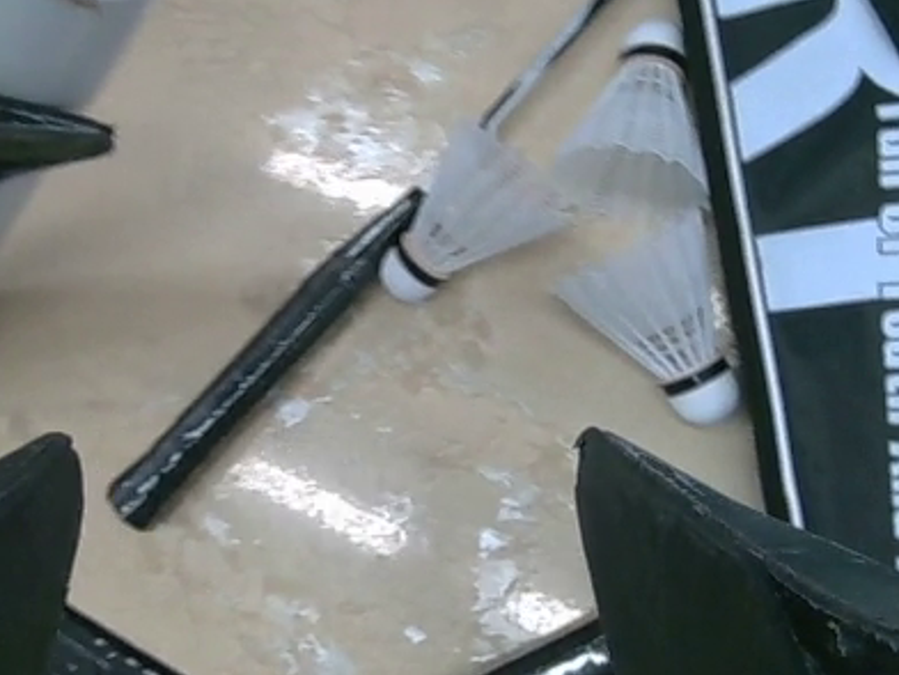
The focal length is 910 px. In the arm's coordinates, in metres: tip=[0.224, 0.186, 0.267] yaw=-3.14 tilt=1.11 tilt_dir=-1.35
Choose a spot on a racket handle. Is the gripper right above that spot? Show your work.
Racket handle: pixel (260, 368)
Where the gripper would land: (576, 485)
Error right in the image ≈ -0.133 m
Error up in the image ≈ 0.053 m
Image right, in the arm's axes = (cos(yaw), sin(yaw)) = (cos(-3.14), sin(-3.14)) = (-1.000, -0.002)
Image up, in the arm's axes = (-sin(yaw), cos(yaw)) = (0.002, -1.000)
Move = error right × image right + error up × image up = -0.133 × (-1.000, -0.002) + 0.053 × (0.002, -1.000) = (0.133, -0.053) m
New position = tip + move = (0.224, 0.186) + (0.133, -0.053) = (0.357, 0.133) m
Distance to move = √(0.133² + (-0.053)²) = 0.143 m
Lined up (within 0.02 m)? 0.143 ≥ 0.02, so no
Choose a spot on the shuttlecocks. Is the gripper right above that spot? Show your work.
Shuttlecocks: pixel (478, 200)
Where the gripper would land: (576, 485)
Error right in the image ≈ -0.023 m
Error up in the image ≈ 0.108 m
Image right, in the arm's axes = (cos(yaw), sin(yaw)) = (cos(-3.14), sin(-3.14)) = (-1.000, -0.002)
Image up, in the arm's axes = (-sin(yaw), cos(yaw)) = (0.002, -1.000)
Move = error right × image right + error up × image up = -0.023 × (-1.000, -0.002) + 0.108 × (0.002, -1.000) = (0.023, -0.108) m
New position = tip + move = (0.224, 0.186) + (0.023, -0.108) = (0.247, 0.078) m
Distance to move = √(0.023² + (-0.108)²) = 0.110 m
Lined up (within 0.02 m)? 0.110 ≥ 0.02, so no
